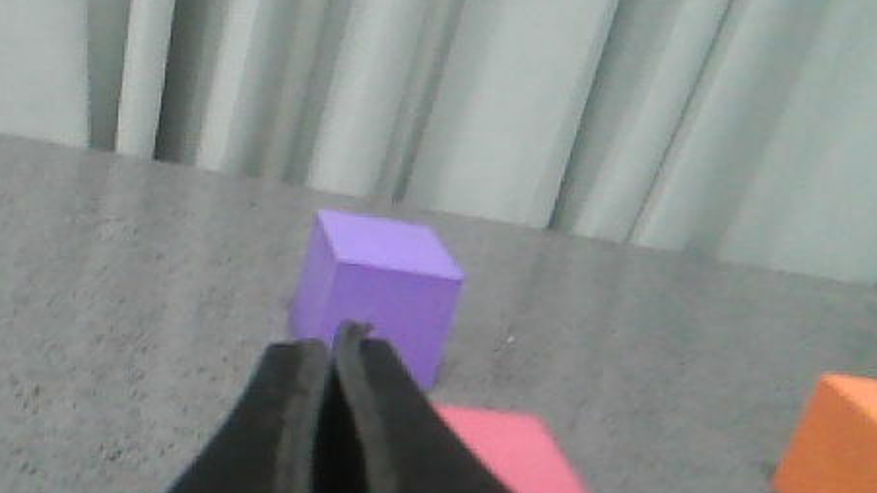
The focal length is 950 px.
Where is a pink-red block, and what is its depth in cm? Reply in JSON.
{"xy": [515, 447], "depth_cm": 30.3}
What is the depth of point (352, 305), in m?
0.424
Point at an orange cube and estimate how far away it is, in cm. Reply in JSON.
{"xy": [860, 472], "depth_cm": 39.4}
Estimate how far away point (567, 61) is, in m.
0.690
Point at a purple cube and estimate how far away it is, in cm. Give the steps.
Position in the image: (383, 272)
Edge pixels: (302, 272), (453, 315)
Size in pixels = √((453 - 302)² + (315 - 272)²) = 157 px
Real size ≈ 7.6 cm
Depth = focal length × real size / size in pixels = 950 × 7.6 / 157 = 46.0 cm
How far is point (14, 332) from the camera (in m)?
0.412
